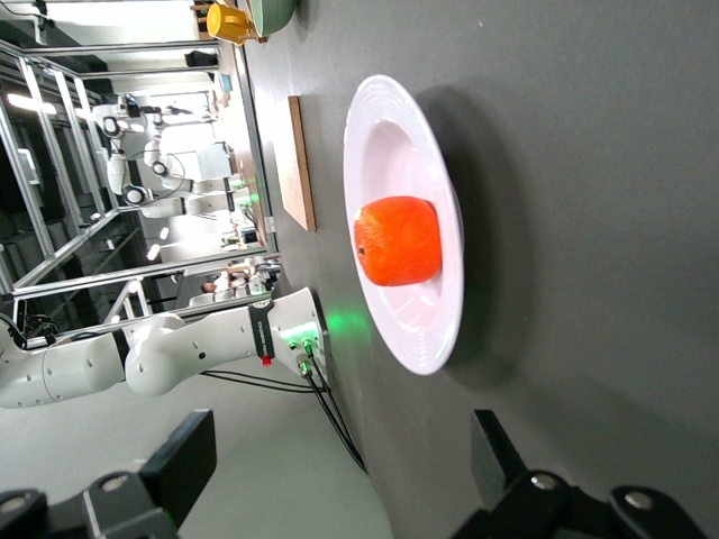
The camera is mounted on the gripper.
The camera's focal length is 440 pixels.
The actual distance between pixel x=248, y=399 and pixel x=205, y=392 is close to 12 cm.
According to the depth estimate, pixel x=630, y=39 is 15 cm from the camera.
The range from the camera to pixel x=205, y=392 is 104 cm.
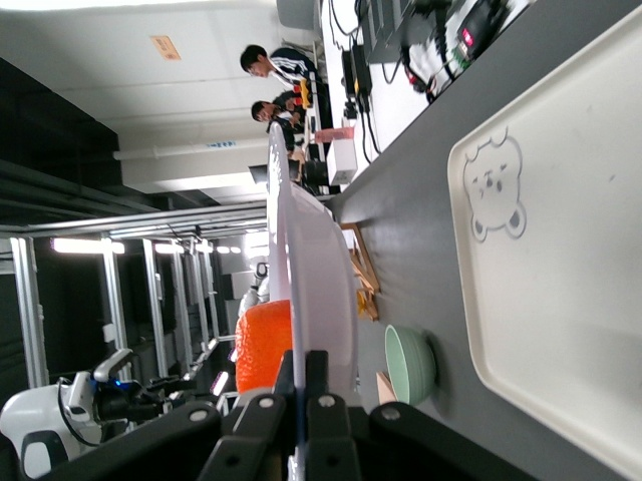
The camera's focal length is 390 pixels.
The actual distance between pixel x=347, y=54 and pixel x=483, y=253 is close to 69 cm.
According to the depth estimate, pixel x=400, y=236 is 73 cm from the camera.
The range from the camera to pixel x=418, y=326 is 68 cm.
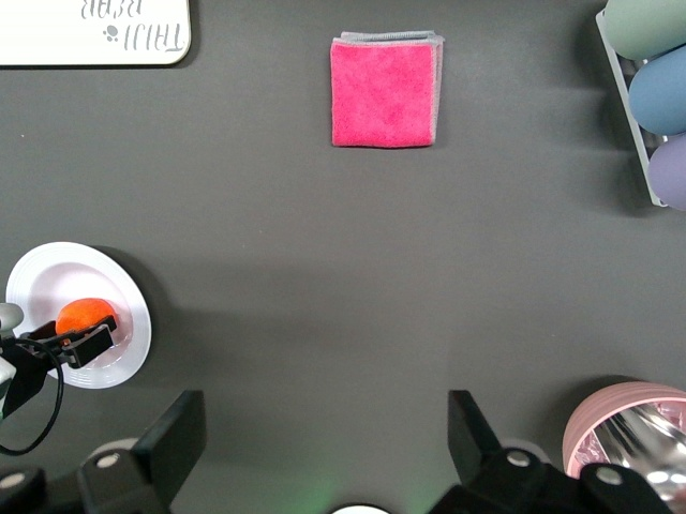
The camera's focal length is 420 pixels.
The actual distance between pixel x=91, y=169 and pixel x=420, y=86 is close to 44 cm.
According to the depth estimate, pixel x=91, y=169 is 56 cm from the camera.
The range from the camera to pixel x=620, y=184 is 47 cm.
